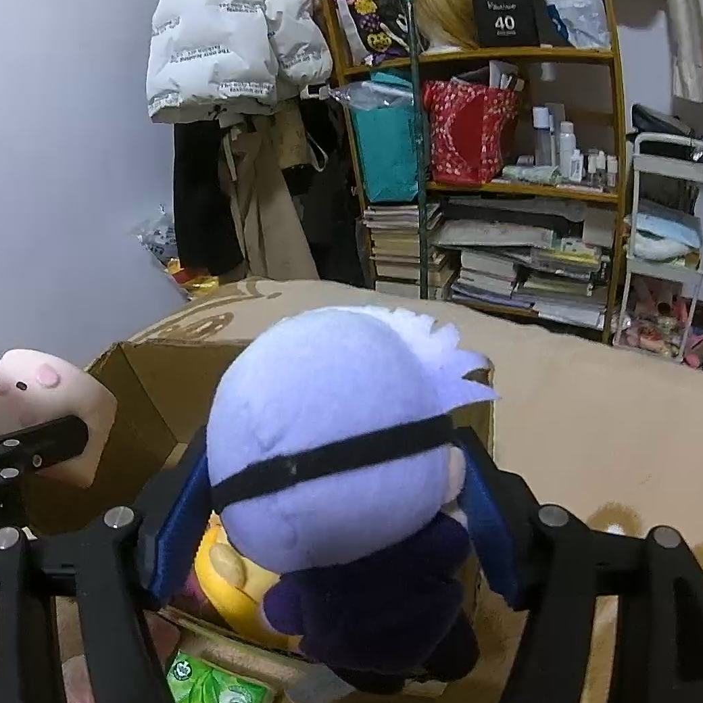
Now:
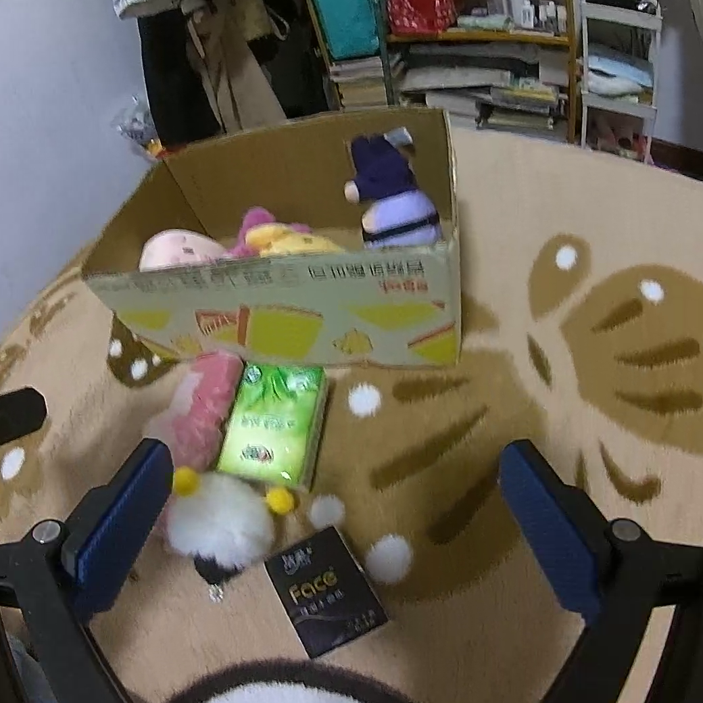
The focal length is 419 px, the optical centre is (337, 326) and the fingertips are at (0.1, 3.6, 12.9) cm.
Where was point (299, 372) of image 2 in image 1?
[236, 688]
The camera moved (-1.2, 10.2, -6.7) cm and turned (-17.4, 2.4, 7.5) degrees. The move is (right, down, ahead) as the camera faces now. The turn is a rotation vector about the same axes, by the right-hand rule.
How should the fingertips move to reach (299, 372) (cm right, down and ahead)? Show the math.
Same point in image 1: (236, 688)
Lens distortion: too large to triangulate
Depth ≈ 25.1 cm
Right of the camera = (x − centre x) × depth / focal length = (299 − 337) × 25.1 / 419 = -2.3 cm
Down from the camera = (y − centre y) × depth / focal length = (372 − 326) × 25.1 / 419 = 2.8 cm
Offset = (right, down, depth) − fingertips = (-2.3, 2.8, 25.1) − (0.1, 3.6, 12.9) = (-2.4, -0.8, 12.2) cm
Between the fingers? no
